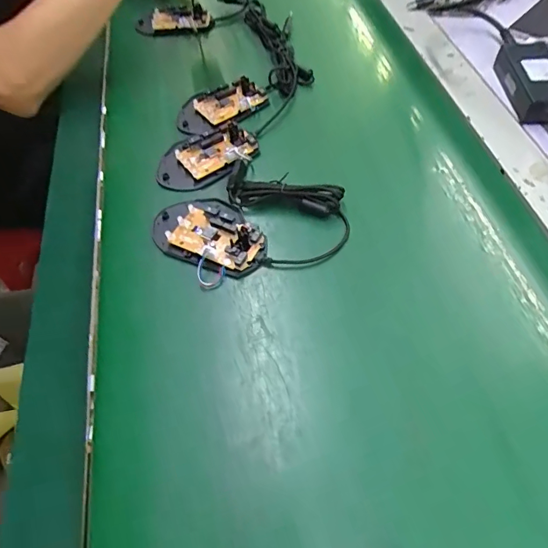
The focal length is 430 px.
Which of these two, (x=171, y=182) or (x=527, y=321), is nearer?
(x=527, y=321)

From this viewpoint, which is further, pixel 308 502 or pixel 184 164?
pixel 184 164

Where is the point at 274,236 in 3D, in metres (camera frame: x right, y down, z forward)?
(0.000, -0.034, 0.388)

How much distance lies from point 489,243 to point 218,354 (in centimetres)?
25.6

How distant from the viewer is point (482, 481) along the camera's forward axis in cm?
37.9

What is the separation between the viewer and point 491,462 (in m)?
0.377

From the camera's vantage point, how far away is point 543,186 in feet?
1.344

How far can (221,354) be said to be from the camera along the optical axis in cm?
33.9

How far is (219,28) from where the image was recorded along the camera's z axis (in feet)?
1.966

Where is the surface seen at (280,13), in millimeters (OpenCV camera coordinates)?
(10, -417, 682)

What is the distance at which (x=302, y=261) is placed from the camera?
0.369m

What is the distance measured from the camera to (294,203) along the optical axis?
397mm

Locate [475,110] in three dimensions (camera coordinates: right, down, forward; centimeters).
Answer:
(22.3, -18.0, 47.1)

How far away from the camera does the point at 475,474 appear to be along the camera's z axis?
15.02 inches

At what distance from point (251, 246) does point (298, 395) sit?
13.2 cm

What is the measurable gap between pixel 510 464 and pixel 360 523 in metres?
0.142

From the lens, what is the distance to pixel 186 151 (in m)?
0.450

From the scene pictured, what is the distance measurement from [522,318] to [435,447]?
14.0 cm

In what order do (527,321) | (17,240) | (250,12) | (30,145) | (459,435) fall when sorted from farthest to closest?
(17,240) > (30,145) > (250,12) > (459,435) > (527,321)

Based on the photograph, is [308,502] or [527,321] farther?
[308,502]

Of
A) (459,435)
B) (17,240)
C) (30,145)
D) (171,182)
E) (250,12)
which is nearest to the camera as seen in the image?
(459,435)

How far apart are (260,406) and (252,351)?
0.043 metres

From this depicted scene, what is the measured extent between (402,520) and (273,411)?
0.192 metres
